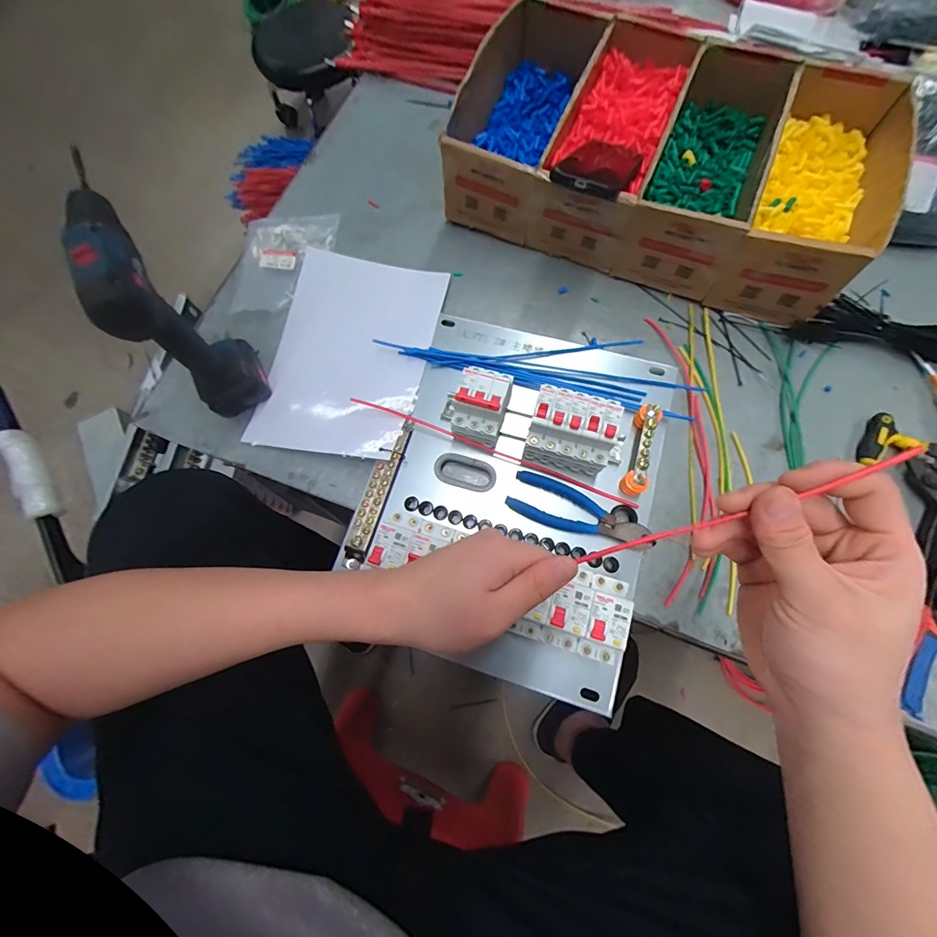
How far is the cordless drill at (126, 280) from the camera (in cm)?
40.2
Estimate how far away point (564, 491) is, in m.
0.43
